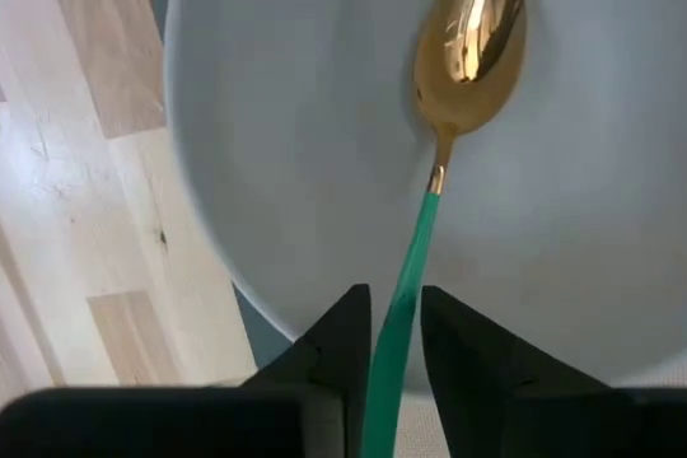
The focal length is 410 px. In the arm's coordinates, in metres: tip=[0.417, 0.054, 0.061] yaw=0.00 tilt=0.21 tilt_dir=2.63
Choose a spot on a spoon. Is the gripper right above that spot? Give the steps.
Spoon: pixel (473, 33)
Spot straight below the gripper: (412, 235)
Offset right in the picture ≈ 0.018 m
Offset up in the picture ≈ 0.073 m
Picture right, in the arm's axes = (cos(yaw), sin(yaw)) = (cos(0.00), sin(0.00)) = (1.000, 0.000)
Picture up, in the arm's axes = (-sin(yaw), cos(yaw)) = (0.000, 1.000)
Move = offset right * picture right + offset up * picture up = 0.018 * (1.000, 0.000) + 0.073 * (0.000, 1.000) = (0.018, 0.073) m
New position = tip + move = (0.417, 0.054) + (0.018, 0.073) = (0.435, 0.127) m
Length of the move = sqrt(0.018^2 + 0.073^2) = 0.075 m
Lined up (within 0.02 m)? 0.075 >= 0.02, so no
